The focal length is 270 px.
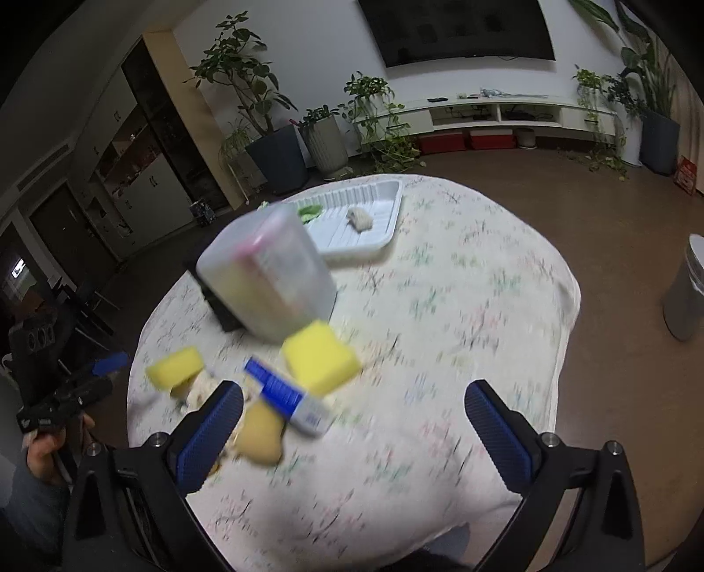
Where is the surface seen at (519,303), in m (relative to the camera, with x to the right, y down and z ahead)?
(0.160, -0.002, 0.224)

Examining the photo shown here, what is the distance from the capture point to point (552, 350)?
0.184 m

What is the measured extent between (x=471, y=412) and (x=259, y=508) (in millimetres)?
195

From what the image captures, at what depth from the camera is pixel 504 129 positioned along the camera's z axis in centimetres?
140.6

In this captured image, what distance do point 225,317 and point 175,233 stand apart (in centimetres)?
333.9

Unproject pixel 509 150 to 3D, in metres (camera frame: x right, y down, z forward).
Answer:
(1.148, -1.140, 1.490)

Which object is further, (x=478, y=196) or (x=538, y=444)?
(x=478, y=196)

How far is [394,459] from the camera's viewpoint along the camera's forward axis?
176mm

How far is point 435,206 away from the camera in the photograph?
383 mm

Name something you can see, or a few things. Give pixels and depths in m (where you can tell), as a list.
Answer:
- green cloth (309, 214): 0.487 m
- white ribbed tray (388, 212)
- small beige knitted roll (357, 218): 0.389 m
- counter (485, 309): 0.236 m

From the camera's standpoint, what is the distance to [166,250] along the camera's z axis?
254.1 cm

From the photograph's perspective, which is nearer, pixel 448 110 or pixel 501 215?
pixel 501 215

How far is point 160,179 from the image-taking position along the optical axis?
2.173m

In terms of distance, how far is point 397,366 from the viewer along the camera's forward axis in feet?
0.755

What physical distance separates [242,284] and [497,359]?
23.3cm

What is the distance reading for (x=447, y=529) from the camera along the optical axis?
0.421 feet

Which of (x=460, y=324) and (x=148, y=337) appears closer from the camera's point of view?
(x=460, y=324)

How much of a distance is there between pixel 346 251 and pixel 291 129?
6.689 ft
